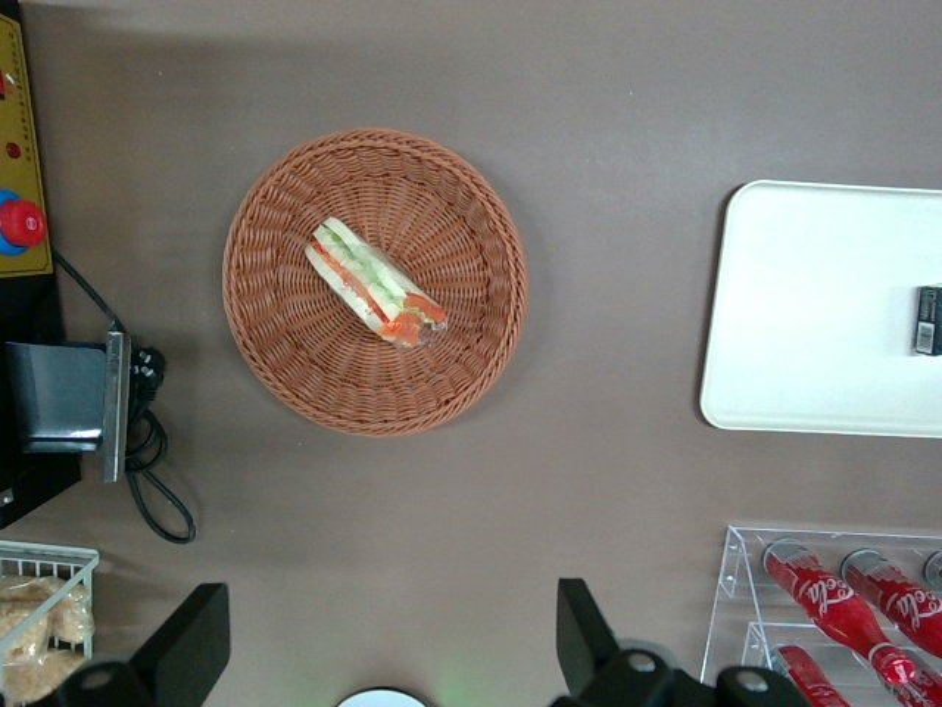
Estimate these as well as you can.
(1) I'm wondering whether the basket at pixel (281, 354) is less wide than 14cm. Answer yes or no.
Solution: no
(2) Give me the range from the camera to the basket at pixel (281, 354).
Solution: Somewhere near 584mm.
